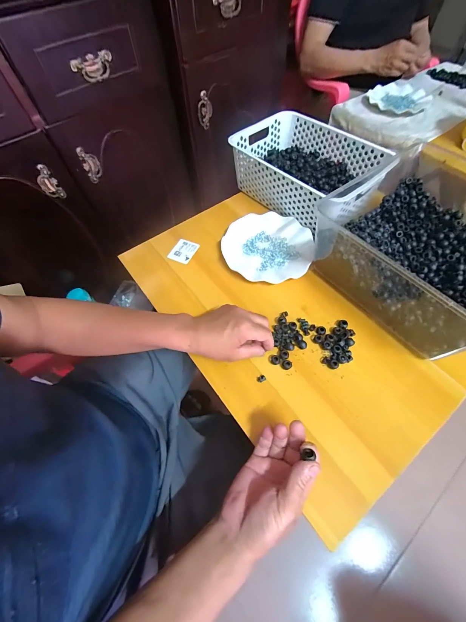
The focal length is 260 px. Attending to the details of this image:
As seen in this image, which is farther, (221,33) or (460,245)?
(221,33)

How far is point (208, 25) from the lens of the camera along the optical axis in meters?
0.62

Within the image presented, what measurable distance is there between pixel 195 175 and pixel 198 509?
901mm

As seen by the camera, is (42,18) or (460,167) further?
(460,167)

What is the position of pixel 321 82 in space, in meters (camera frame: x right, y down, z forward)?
(0.339, -0.879, 0.999)

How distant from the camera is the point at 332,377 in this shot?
41.0 cm

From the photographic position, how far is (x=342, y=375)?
1.350ft

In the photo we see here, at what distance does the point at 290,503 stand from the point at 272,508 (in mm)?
20

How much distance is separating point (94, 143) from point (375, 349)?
793 mm

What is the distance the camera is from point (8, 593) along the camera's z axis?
0.16 m

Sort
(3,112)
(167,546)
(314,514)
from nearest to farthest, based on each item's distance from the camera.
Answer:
(314,514), (167,546), (3,112)

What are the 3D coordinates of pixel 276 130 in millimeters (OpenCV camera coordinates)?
(107, -444, 641)

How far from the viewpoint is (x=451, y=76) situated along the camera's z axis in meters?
0.91

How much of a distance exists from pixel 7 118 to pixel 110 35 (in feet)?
0.89

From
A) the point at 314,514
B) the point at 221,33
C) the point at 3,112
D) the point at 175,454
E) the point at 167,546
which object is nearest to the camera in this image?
the point at 314,514

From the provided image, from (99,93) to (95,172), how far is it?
179 millimetres

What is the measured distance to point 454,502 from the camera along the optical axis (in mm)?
969

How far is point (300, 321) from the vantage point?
1.501 ft

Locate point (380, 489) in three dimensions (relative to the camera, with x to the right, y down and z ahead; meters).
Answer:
(0.185, 0.223, 0.325)

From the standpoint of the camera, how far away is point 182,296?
498 millimetres

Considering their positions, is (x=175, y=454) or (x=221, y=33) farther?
(x=221, y=33)

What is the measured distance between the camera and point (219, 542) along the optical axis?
0.28 m

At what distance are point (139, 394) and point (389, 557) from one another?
83.3 cm
